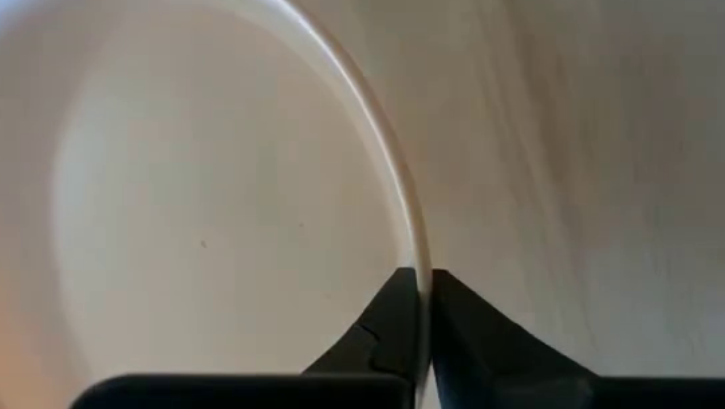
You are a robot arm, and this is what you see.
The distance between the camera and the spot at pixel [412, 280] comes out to 10 centimeters.
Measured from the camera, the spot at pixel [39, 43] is 14 centimeters away.
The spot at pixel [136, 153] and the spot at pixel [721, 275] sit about 20 centimeters from each other.
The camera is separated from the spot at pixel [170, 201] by 14 centimeters.
